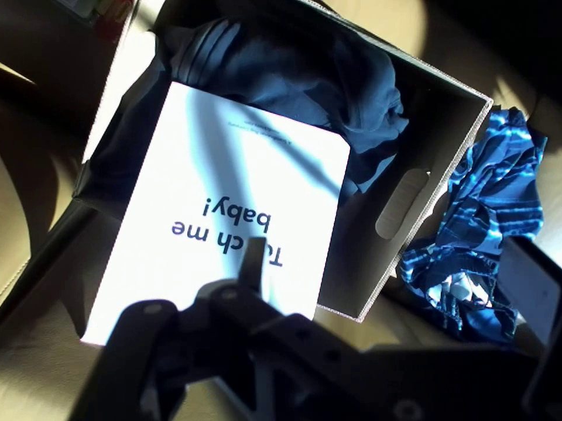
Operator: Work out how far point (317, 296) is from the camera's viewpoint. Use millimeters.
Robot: about 498 mm
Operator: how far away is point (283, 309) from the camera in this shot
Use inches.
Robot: about 19.1 in
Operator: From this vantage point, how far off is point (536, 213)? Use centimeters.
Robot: about 80.5 cm
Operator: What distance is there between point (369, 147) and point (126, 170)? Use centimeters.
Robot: about 29.9 cm
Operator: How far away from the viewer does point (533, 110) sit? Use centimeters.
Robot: about 79.5 cm
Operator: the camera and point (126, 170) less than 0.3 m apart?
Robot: no
